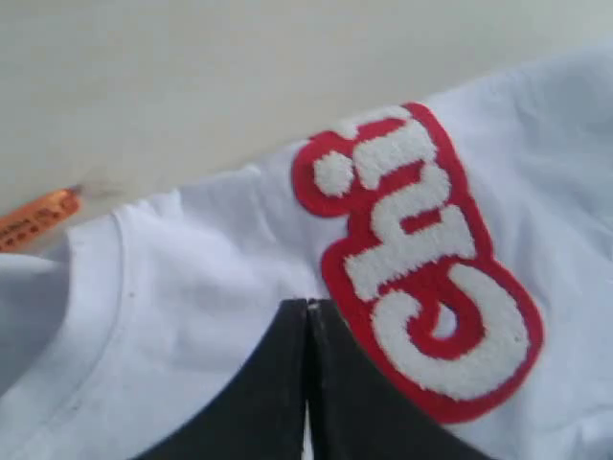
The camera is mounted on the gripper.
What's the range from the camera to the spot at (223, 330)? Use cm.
18.8 cm
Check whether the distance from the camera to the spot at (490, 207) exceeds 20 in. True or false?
False
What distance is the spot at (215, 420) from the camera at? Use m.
0.067 m
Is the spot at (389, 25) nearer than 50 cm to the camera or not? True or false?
True
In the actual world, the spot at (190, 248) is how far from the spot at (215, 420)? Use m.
0.129 m
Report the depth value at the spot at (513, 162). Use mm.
253 mm
